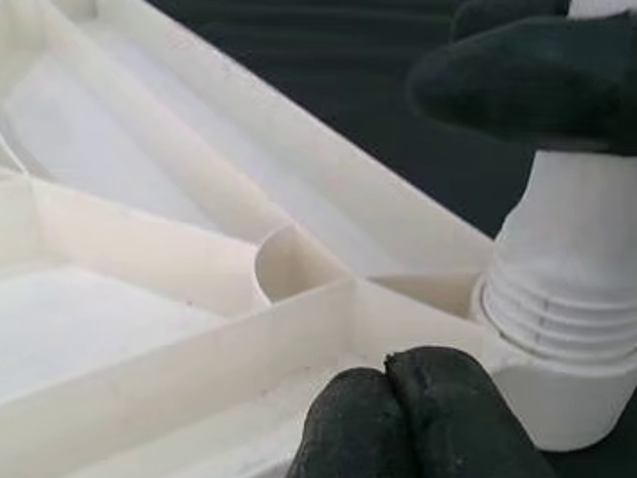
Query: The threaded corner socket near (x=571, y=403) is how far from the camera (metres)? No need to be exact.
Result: 0.21
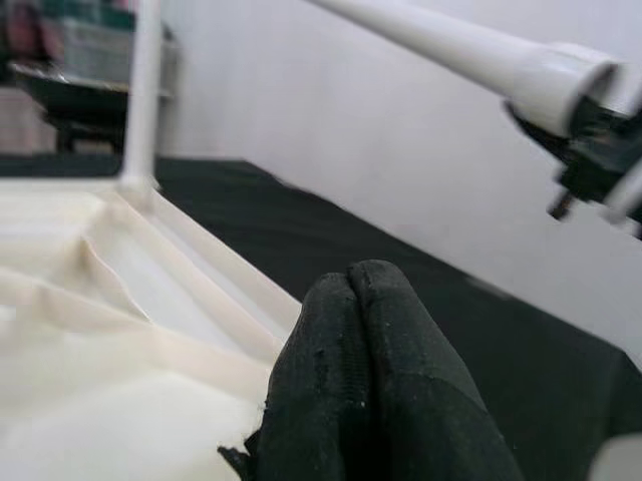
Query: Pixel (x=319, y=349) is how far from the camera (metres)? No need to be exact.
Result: 0.07
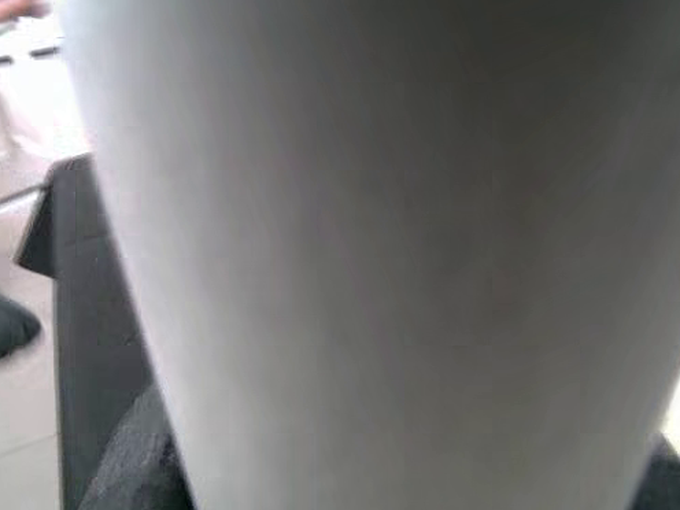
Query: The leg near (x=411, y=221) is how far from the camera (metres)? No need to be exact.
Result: 0.04
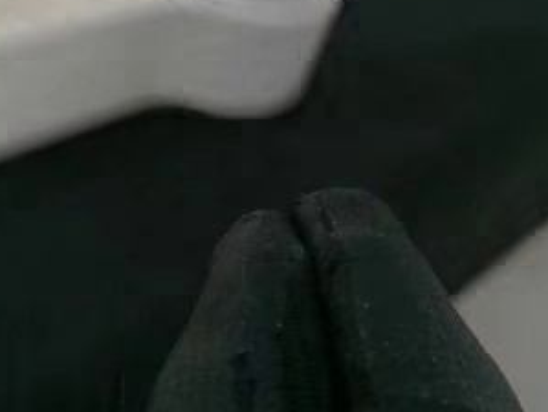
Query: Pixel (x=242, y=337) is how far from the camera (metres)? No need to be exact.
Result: 0.07
